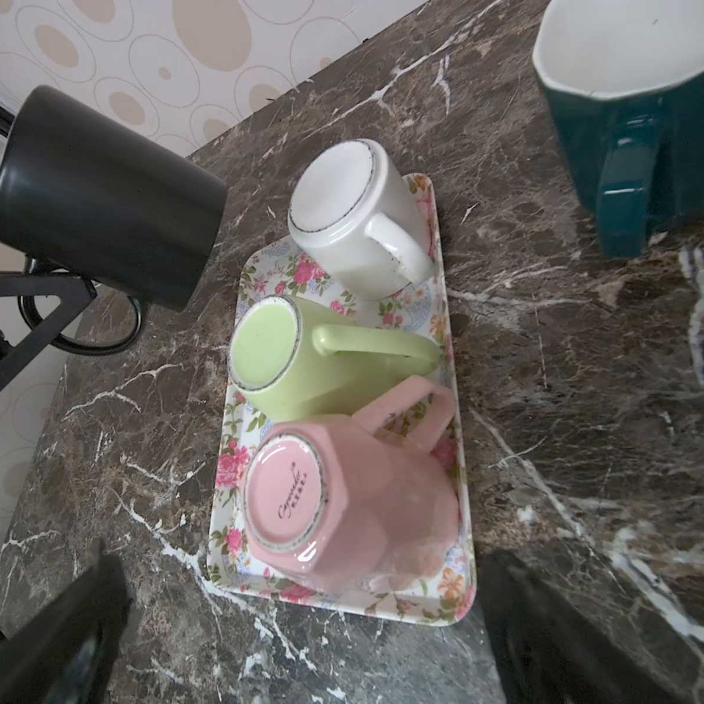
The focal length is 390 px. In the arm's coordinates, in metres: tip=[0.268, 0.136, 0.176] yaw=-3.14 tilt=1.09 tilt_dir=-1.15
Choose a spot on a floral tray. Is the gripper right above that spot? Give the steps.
Floral tray: at (433, 602)
Spot straight below the gripper: (496, 574)
Offset right in the picture: about -0.034 m
Offset up in the picture: about -0.014 m
Picture right, in the arm's axes = (cos(yaw), sin(yaw)) = (cos(-3.14), sin(-3.14)) = (-1.000, -0.002)
Picture up, in the arm's axes = (-sin(yaw), cos(yaw)) = (0.002, -1.000)
Move = offset right * picture right + offset up * picture up = -0.034 * (-1.000, -0.002) + (-0.014) * (0.002, -1.000) = (0.034, 0.014) m
Target = tip + move = (0.268, 0.136) + (0.034, 0.014) = (0.302, 0.150) m
Distance to move = sqrt(0.034^2 + 0.014^2) = 0.037 m
Lined up (within 0.02 m)? 0.037 >= 0.02, so no
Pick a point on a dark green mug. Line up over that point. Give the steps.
Dark green mug: at (660, 84)
Spot straight below the gripper: (496, 574)
Offset right in the picture: about 0.112 m
Offset up in the picture: about 0.141 m
Picture right, in the arm's axes = (cos(yaw), sin(yaw)) = (cos(-3.14), sin(-3.14)) = (-1.000, -0.002)
Picture up, in the arm's axes = (-sin(yaw), cos(yaw)) = (0.002, -1.000)
Move = offset right * picture right + offset up * picture up = 0.112 * (-1.000, -0.002) + 0.141 * (0.002, -1.000) = (-0.112, -0.141) m
Target = tip + move = (0.268, 0.136) + (-0.112, -0.141) = (0.156, -0.005) m
Distance to move = sqrt((-0.112)^2 + (-0.141)^2) = 0.180 m
Lined up already (within 0.02 m)? 0.180 >= 0.02, so no
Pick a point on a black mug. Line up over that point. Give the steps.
Black mug: at (109, 211)
Spot straight below the gripper: (496, 574)
Offset right in the picture: about -0.097 m
Offset up in the picture: about 0.143 m
Picture right, in the arm's axes = (cos(yaw), sin(yaw)) = (cos(-3.14), sin(-3.14)) = (-1.000, -0.002)
Picture up, in the arm's axes = (-sin(yaw), cos(yaw)) = (0.002, -1.000)
Move = offset right * picture right + offset up * picture up = -0.097 * (-1.000, -0.002) + 0.143 * (0.002, -1.000) = (0.097, -0.143) m
Target = tip + move = (0.268, 0.136) + (0.097, -0.143) = (0.365, -0.007) m
Distance to move = sqrt(0.097^2 + (-0.143)^2) = 0.173 m
Lined up already (within 0.02 m)? 0.173 >= 0.02, so no
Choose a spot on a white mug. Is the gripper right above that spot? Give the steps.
White mug: at (355, 221)
Spot straight below the gripper: (496, 574)
Offset right in the picture: about -0.026 m
Offset up in the picture: about 0.185 m
Picture right, in the arm's axes = (cos(yaw), sin(yaw)) = (cos(-3.14), sin(-3.14)) = (-1.000, -0.002)
Picture up, in the arm's axes = (-sin(yaw), cos(yaw)) = (0.002, -1.000)
Move = offset right * picture right + offset up * picture up = -0.026 * (-1.000, -0.002) + 0.185 * (0.002, -1.000) = (0.026, -0.185) m
Target = tip + move = (0.268, 0.136) + (0.026, -0.185) = (0.294, -0.049) m
Distance to move = sqrt(0.026^2 + (-0.185)^2) = 0.187 m
Lined up (within 0.02 m)? 0.187 >= 0.02, so no
